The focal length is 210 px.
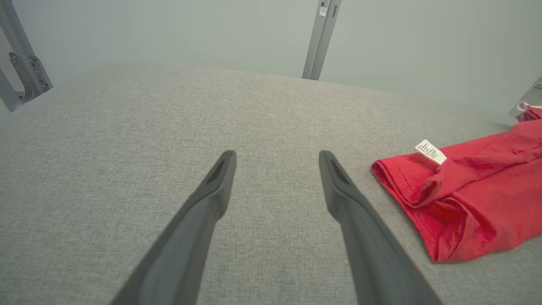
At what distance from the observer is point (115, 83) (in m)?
0.34

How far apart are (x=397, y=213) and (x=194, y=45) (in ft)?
2.49

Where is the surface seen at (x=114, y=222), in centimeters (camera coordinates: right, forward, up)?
(-13.0, 16.4, -6.5)

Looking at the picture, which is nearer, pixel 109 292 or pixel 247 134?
pixel 109 292

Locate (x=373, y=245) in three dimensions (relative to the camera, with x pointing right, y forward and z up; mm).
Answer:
(31, 61, -31)

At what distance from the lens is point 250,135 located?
0.26 m

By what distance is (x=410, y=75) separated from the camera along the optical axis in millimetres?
801

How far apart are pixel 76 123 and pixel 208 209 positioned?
28.4 centimetres

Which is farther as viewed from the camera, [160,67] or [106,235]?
[160,67]

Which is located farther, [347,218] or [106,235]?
[106,235]

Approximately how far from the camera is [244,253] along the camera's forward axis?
0.533 feet

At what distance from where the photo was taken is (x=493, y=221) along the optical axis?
0.19 meters

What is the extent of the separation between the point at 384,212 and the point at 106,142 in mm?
309

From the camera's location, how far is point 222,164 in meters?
0.09

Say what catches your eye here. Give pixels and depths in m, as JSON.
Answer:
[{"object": "table", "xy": [211, 110], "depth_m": 0.294}, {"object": "garment", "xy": [474, 203], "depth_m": 0.196}]

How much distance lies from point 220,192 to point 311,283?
128mm

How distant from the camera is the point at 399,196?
0.698 feet

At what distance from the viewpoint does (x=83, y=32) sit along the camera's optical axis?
2.177 feet
